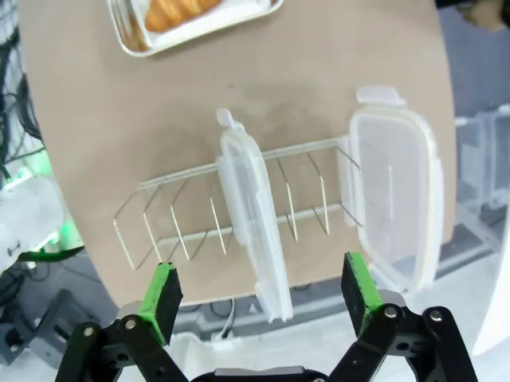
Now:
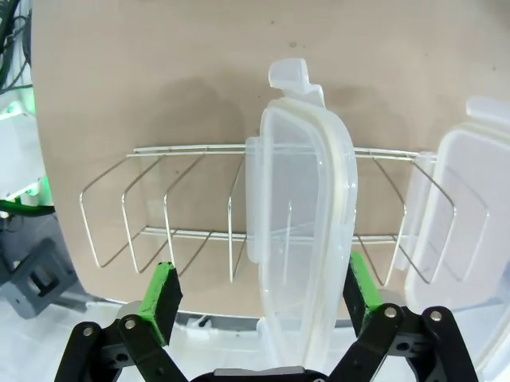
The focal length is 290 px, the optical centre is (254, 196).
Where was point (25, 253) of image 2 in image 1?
[44, 309]
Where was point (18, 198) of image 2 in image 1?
[42, 248]
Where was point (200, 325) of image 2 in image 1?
[223, 336]
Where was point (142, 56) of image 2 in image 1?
[130, 117]
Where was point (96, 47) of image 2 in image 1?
[94, 115]
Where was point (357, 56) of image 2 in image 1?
[277, 82]
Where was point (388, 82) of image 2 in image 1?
[304, 94]
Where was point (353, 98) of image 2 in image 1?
[282, 112]
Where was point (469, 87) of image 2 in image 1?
[370, 78]
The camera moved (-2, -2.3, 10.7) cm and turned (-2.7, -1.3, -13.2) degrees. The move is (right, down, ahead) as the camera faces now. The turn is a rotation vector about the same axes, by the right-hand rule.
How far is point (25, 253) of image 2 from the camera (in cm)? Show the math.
Match in image 1: (44, 309)
Lens distortion: too large to triangulate
Estimated depth ≈ 160.6 cm
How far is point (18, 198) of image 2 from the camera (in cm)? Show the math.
Match in image 1: (42, 248)
Lens distortion: too large to triangulate
Estimated depth ≈ 43.4 cm
